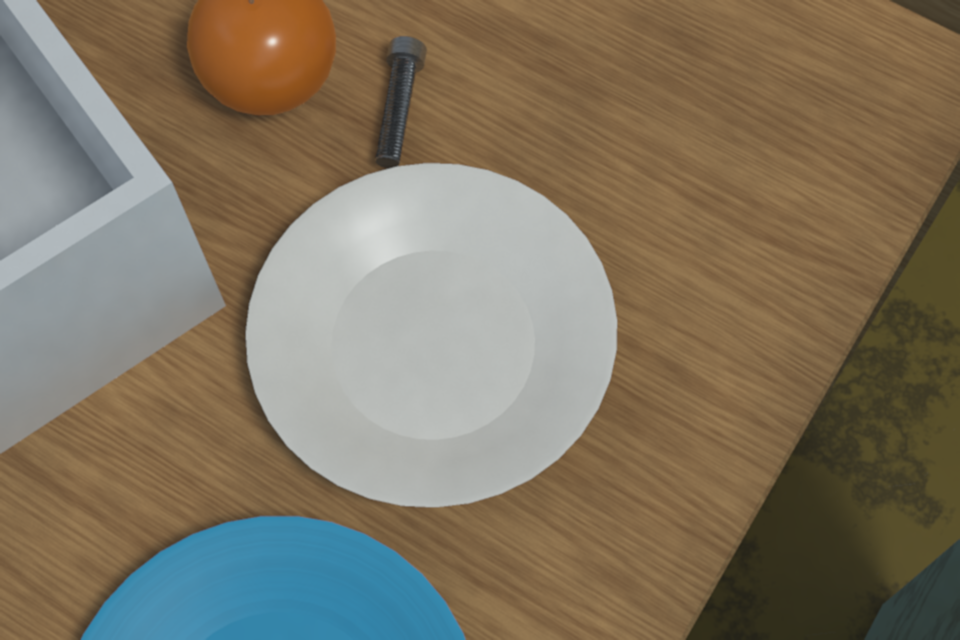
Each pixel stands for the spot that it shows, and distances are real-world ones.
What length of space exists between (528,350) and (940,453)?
3.459 feet

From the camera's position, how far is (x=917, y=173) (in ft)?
2.283

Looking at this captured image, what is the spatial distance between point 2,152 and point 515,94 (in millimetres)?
247

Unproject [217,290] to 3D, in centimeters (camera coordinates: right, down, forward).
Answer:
(-11.7, -1.3, 65.7)

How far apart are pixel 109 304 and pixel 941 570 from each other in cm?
89.3

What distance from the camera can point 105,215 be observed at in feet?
1.831

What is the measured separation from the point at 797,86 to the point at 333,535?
313 millimetres

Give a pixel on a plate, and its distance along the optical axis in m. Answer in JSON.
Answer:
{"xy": [431, 335], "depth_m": 0.663}

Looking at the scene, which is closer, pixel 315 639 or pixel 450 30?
pixel 315 639

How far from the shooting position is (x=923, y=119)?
0.707 metres

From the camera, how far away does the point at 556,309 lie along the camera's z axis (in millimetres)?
661

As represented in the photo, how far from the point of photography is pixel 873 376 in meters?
1.626

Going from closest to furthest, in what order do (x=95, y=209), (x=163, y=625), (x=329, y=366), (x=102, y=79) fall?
(x=95, y=209) < (x=163, y=625) < (x=329, y=366) < (x=102, y=79)

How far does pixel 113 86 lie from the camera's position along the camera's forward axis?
2.361 ft

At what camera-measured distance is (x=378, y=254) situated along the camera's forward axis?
67.6 centimetres

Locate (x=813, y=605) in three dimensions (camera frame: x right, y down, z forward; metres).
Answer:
(0.346, 0.296, 1.530)

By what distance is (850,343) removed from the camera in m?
0.664

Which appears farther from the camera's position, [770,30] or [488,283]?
[770,30]
